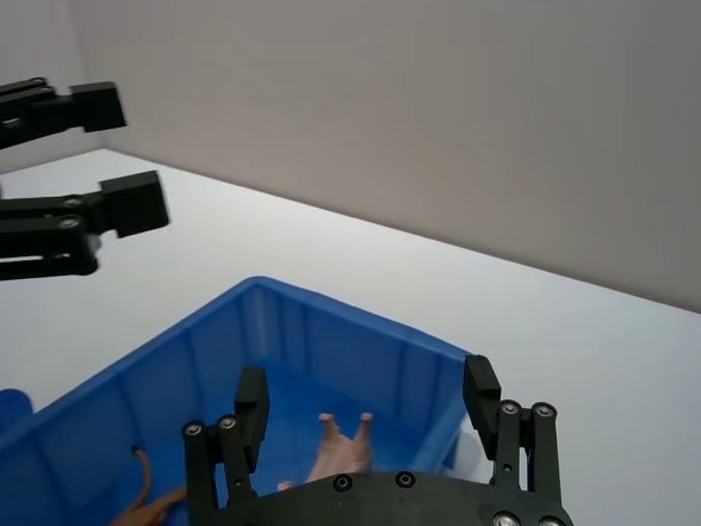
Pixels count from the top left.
Q1. Find which of the spot at pixel (565,292) and the spot at pixel (241,88) lies farther from the camera.
A1. spot at pixel (241,88)

Q2. What distance is the spot at pixel (410,233) from the camera at, in mm? No need to be exact. Just the number.
A2. 558

Q3. Range to the spot at pixel (284,382), in mm? No need to be exact. Just the number.
A3. 340

Q4. Depth ordering question: the spot at pixel (564,314) in front of the spot at pixel (262,137) relative to the camera?
A4. yes

Q5. The spot at pixel (520,378) — depth, in mm? No need to be exact. Just the number.
A5. 351

Q6. The spot at pixel (262,137) from the spot at pixel (565,292), distance, in mm? No need to be exact. Just the number.
A6. 408

